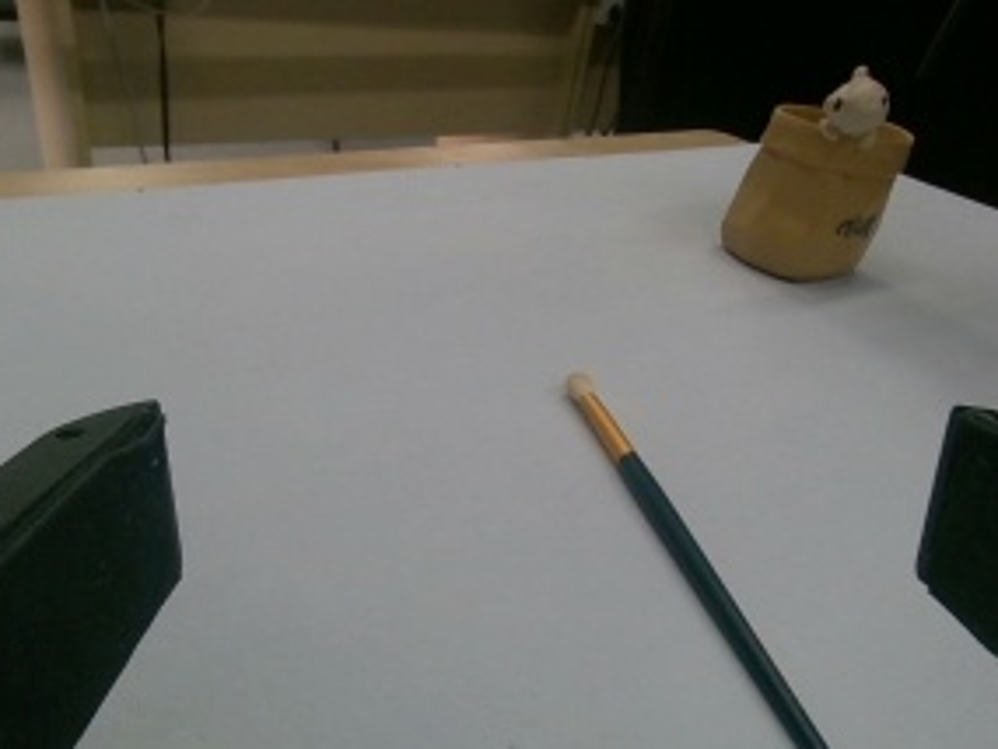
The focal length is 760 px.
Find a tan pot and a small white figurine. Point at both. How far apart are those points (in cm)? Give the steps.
Tan pot: pixel (807, 208), depth ≈ 38.7 cm
Small white figurine: pixel (859, 103), depth ≈ 35.3 cm
Offset across the image ≈ 4.2 cm
Depth offset = 38.7 − 35.3 = 3.4 cm
Distance = √(offset across the image² + depth offset²) = √(4.2² + 3.4²) = 5.4 cm
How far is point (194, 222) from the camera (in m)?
0.364
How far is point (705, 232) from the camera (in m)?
0.451
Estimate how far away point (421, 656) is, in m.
0.180
